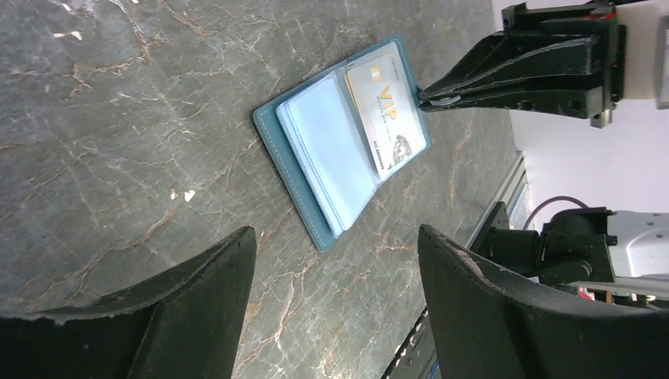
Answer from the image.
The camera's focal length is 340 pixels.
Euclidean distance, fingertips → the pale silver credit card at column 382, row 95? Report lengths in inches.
Roughly 6.1 in.

